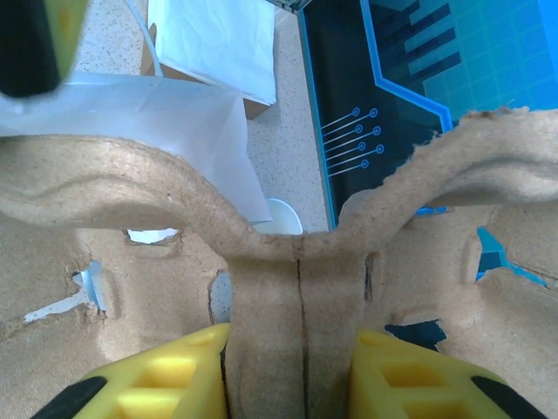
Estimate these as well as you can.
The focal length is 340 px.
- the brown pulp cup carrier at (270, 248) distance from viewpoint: 0.061 meters.
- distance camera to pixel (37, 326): 0.097 meters.
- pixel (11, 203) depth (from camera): 0.073 meters.
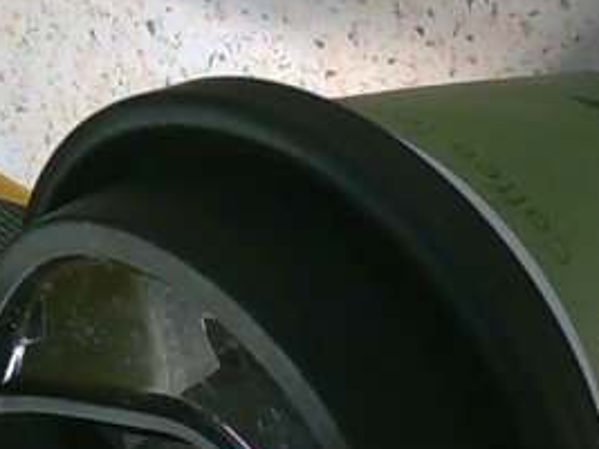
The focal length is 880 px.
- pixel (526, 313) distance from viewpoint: 0.080 meters.
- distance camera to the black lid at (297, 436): 0.081 meters.
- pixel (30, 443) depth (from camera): 0.114 meters.
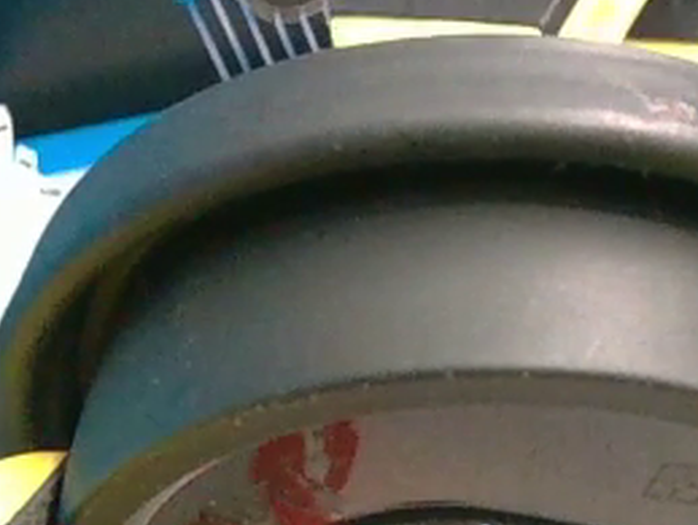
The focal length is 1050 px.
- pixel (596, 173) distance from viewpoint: 0.076 meters.
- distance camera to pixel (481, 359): 0.068 meters.
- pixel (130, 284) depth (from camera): 0.091 meters.
